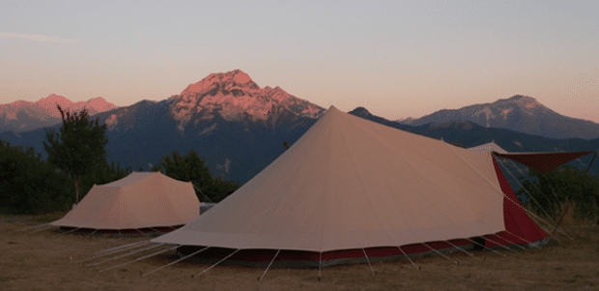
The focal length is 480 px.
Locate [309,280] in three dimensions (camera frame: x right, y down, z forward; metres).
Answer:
(0.14, 1.89, 6.68)

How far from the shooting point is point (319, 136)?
9.60 m

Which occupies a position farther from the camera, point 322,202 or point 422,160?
point 422,160

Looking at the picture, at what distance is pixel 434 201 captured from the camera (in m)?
8.73

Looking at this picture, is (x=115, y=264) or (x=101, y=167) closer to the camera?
(x=115, y=264)

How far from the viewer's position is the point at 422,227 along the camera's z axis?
813cm

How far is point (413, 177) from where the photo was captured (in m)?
9.09

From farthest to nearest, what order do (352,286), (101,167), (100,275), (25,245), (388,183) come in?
(101,167) → (25,245) → (388,183) → (100,275) → (352,286)

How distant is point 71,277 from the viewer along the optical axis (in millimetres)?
7133

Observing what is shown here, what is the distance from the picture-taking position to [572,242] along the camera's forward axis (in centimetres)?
1031

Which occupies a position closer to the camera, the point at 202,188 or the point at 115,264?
the point at 115,264

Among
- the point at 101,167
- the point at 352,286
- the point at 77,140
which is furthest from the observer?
the point at 101,167

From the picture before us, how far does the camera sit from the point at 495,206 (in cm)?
938

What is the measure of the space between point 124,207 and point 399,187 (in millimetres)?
8903

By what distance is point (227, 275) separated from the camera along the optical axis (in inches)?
284

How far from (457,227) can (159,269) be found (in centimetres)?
514

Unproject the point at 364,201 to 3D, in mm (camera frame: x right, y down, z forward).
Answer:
(1129, 970, 8273)

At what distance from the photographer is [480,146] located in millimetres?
15867

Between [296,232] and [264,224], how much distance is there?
2.02 feet

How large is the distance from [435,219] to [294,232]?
255 centimetres

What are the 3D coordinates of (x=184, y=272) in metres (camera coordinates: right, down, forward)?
(-1.82, 2.00, 7.54)

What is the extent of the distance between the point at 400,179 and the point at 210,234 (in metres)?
3.61

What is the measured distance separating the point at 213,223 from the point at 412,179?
3.78 meters
